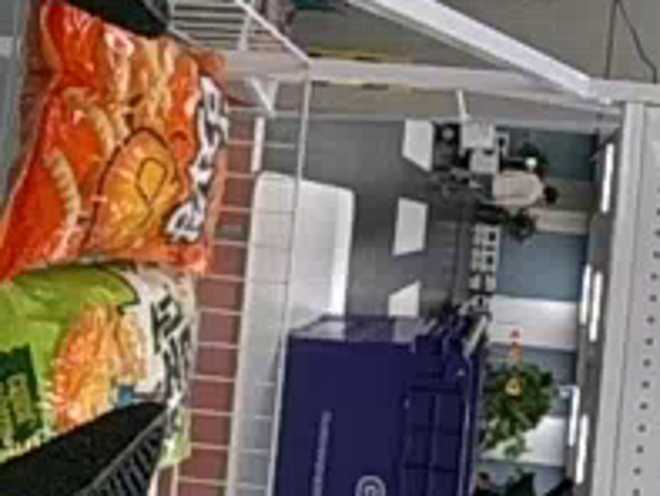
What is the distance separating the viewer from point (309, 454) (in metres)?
1.227

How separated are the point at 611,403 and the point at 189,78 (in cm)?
36.8

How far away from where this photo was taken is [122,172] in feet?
1.319

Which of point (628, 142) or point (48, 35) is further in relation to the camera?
point (628, 142)

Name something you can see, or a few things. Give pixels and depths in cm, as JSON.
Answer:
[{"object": "orange bag", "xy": [105, 149], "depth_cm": 39.0}, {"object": "green bag", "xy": [61, 356], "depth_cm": 39.9}]

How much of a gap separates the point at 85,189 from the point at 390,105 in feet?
6.781

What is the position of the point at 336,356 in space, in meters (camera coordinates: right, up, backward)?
(0.016, -0.176, -1.204)

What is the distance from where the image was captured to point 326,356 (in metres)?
1.210

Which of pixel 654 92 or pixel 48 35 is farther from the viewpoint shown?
pixel 654 92

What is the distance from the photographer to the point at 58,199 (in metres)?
0.371

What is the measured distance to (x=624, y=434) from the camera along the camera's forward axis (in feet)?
1.697

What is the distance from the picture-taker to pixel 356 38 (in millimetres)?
2285

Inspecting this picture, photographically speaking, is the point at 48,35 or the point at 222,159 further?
the point at 222,159

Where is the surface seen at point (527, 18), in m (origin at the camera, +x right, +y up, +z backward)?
(0.605, 0.706, -2.136)

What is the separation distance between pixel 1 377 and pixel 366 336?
2.876ft

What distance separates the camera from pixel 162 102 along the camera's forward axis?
16.81 inches

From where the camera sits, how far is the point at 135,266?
50.1cm
